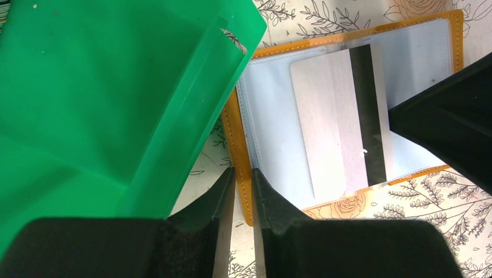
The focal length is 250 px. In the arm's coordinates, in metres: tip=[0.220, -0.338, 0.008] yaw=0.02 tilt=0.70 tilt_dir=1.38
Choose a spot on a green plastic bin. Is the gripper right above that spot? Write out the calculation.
Green plastic bin: pixel (122, 69)
Where the gripper would land: (243, 173)
Gap right in the picture ~ -0.065 m
Gap up in the picture ~ 0.059 m
Picture right, in the arm's axes = (cos(yaw), sin(yaw)) = (cos(0.02), sin(0.02)) = (1.000, 0.020)
Picture up, in the arm's axes = (-sin(yaw), cos(yaw)) = (-0.020, 1.000)
Move = gap right * picture right + gap up * picture up = -0.065 * (1.000, 0.020) + 0.059 * (-0.020, 1.000) = (-0.066, 0.058) m
Goal = tip + move = (0.220, -0.338) + (-0.066, 0.058) = (0.154, -0.280) m
Distance to move = sqrt((-0.066)**2 + 0.058**2) = 0.088 m
Lined up (within 0.02 m)? 0.088 >= 0.02, so no
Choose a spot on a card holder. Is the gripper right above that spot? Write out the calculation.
Card holder: pixel (420, 41)
Where the gripper would land: (243, 173)
Gap right in the picture ~ 0.107 m
Gap up in the picture ~ 0.079 m
Picture right, in the arm's axes = (cos(yaw), sin(yaw)) = (cos(0.02), sin(0.02)) = (1.000, 0.020)
Picture up, in the arm's axes = (-sin(yaw), cos(yaw)) = (-0.020, 1.000)
Move = gap right * picture right + gap up * picture up = 0.107 * (1.000, 0.020) + 0.079 * (-0.020, 1.000) = (0.105, 0.081) m
Goal = tip + move = (0.220, -0.338) + (0.105, 0.081) = (0.325, -0.257) m
Distance to move = sqrt(0.105**2 + 0.081**2) = 0.133 m
Lined up (within 0.02 m)? 0.133 >= 0.02, so no
